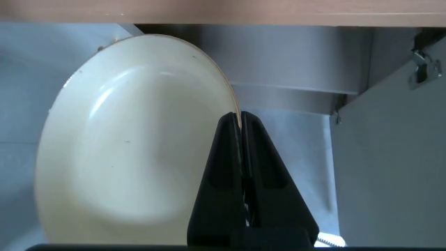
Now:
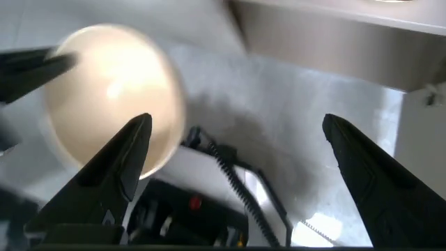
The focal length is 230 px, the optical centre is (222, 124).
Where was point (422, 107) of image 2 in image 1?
[334, 126]
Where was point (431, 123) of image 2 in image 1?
[337, 135]
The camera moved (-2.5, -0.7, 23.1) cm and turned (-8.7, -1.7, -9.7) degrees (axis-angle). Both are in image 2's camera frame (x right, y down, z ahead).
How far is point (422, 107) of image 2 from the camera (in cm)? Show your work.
Match in image 1: (334, 126)
Lens distortion: small
With the camera's turn undone = (334, 126) rotated by (8.7, 1.7, 9.7) degrees = (344, 111)
Shift in x = 344 - 422 = -78 px
Pixels from centre = 344 - 222 = 122 px
Depth = (focal length * move right - pixels from centre * move ahead) / shift = (230 * (-2.5) - 122 * 23.1) / (-78) = (-575 - 2818.2) / (-78) = -3393.2 / (-78) = 43.5 cm
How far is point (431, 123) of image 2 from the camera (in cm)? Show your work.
Match in image 1: (337, 135)
Lens distortion: small
With the camera's turn undone = (337, 135) rotated by (8.7, 1.7, 9.7) degrees = (345, 120)
Shift in x = 345 - 431 = -86 px
Pixels from centre = 345 - 222 = 123 px
Depth = (focal length * move right - pixels from centre * move ahead) / shift = (230 * (-2.5) - 123 * 23.1) / (-86) = (-575 - 2841.3) / (-86) = -3416.3 / (-86) = 39.7 cm
